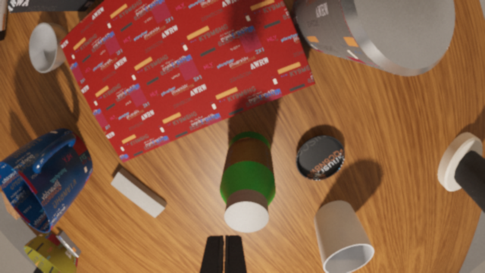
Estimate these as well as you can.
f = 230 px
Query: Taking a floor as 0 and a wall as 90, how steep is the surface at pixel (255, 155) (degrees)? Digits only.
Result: 90
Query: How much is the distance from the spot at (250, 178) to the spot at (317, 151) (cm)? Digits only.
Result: 10
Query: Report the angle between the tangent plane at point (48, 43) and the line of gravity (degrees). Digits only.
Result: 90
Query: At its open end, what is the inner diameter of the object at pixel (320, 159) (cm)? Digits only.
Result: 5
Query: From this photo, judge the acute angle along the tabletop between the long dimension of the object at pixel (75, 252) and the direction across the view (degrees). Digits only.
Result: 72
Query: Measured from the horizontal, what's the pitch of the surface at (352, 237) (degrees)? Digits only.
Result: 89
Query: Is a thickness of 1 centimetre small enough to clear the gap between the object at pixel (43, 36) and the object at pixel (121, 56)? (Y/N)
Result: Y
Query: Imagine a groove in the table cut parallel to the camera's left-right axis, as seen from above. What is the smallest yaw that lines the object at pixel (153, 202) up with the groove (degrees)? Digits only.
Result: 43
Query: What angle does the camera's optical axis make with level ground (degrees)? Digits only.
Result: 65
